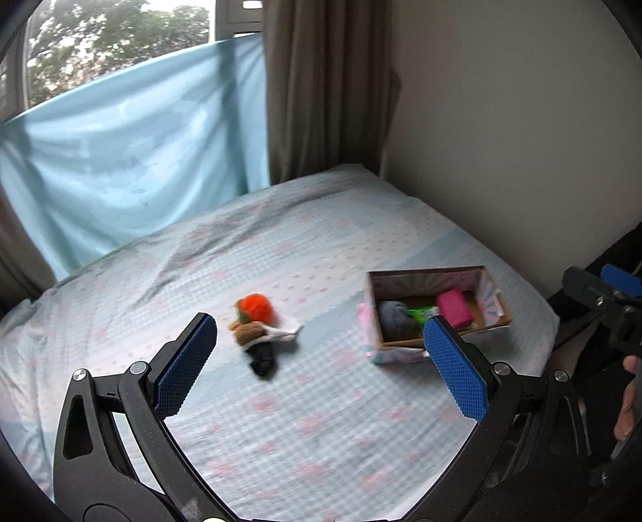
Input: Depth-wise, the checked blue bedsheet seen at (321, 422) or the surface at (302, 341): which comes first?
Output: Pretty sure it's the checked blue bedsheet seen at (321, 422).
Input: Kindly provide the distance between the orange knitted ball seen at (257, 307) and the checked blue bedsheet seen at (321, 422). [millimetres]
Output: I'd say 269 millimetres.
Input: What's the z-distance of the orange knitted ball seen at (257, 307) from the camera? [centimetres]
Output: The orange knitted ball seen at (257, 307) sits about 50.0 centimetres away.
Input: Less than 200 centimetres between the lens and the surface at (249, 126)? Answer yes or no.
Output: Yes.
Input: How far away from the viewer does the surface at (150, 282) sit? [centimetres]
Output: Somewhere near 58.1 centimetres.
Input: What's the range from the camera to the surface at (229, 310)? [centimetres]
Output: 55.2 centimetres, roughly.
